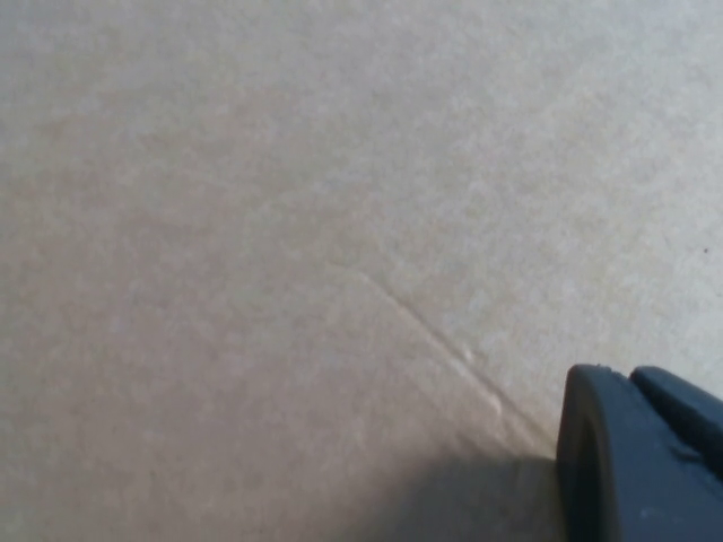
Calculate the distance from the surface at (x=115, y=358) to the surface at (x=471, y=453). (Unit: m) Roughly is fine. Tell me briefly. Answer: About 0.06 m.
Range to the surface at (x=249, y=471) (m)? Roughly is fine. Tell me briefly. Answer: I'd say 0.11 m.
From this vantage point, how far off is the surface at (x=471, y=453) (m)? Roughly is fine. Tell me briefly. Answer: Maybe 0.12 m.
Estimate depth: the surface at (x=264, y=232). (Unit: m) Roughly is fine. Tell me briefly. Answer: It's roughly 0.14 m from the lens.
